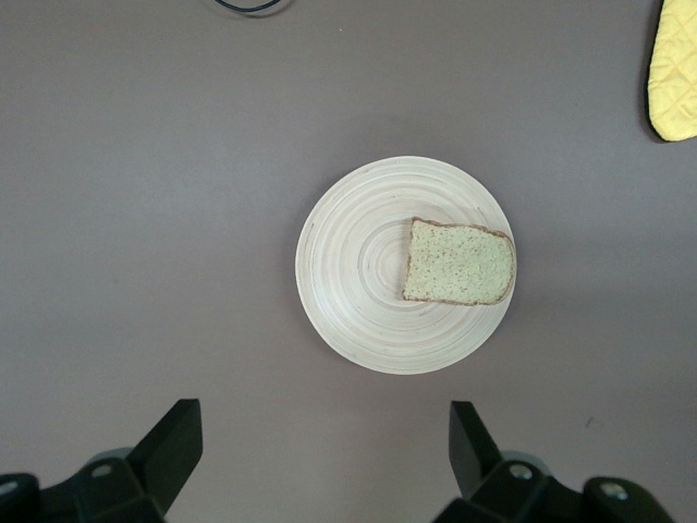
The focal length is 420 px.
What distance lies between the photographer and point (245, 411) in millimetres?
656

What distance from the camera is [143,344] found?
0.64 metres

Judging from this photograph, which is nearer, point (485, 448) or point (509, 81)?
point (485, 448)

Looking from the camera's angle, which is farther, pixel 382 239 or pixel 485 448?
pixel 382 239

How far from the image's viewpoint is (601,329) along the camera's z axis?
0.63m

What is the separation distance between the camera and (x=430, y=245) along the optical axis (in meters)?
0.59

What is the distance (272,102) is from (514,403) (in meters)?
0.57

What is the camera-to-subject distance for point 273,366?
64.7 centimetres

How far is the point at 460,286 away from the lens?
0.59 meters

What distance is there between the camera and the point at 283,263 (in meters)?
0.63

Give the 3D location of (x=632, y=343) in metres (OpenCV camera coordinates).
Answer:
(0.420, 0.116, 0.627)

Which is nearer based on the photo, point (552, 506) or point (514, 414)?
point (552, 506)

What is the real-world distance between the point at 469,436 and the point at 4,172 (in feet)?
2.48

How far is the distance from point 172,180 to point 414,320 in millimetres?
407

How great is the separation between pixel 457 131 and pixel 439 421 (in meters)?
0.44

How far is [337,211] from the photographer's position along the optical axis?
1.927 feet

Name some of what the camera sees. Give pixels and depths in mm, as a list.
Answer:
- plate (359, 316): 616 mm

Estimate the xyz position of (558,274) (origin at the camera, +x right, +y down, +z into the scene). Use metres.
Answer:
(0.304, 0.012, 0.619)
